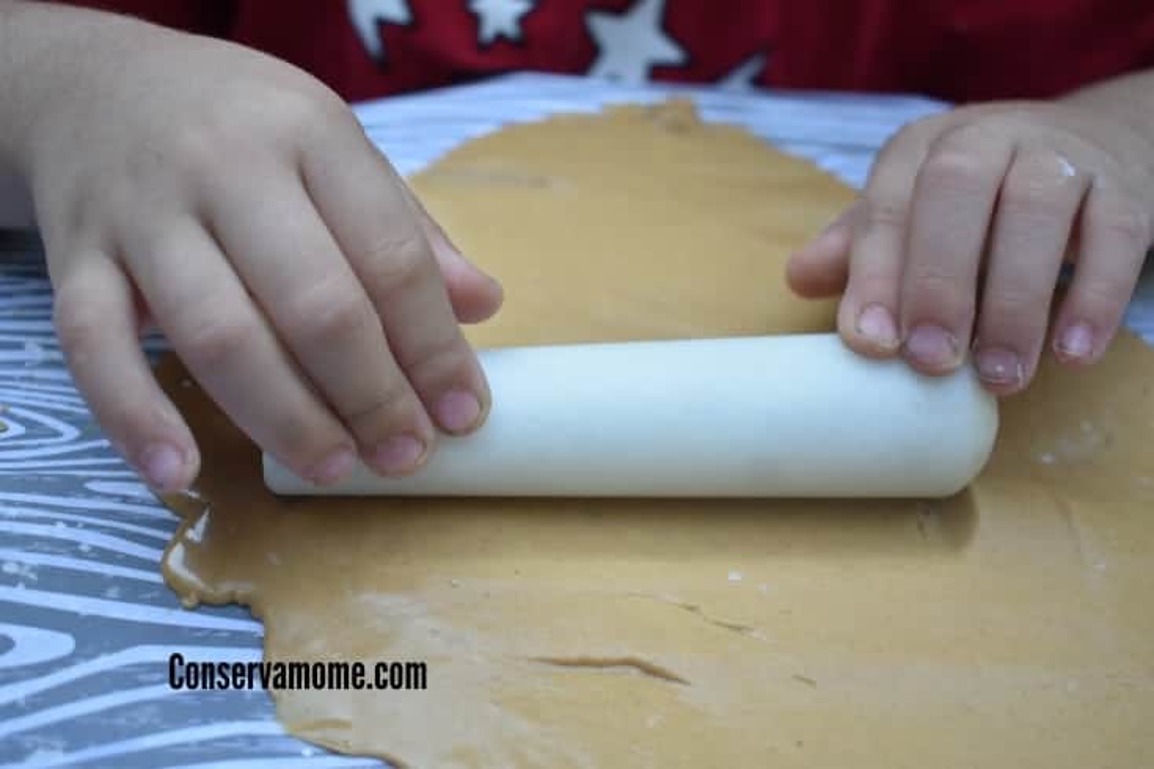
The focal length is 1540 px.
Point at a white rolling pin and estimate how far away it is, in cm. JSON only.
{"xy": [704, 422], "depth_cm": 31.5}
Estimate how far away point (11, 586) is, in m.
0.31
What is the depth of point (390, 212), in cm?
30.4
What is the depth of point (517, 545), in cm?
32.2
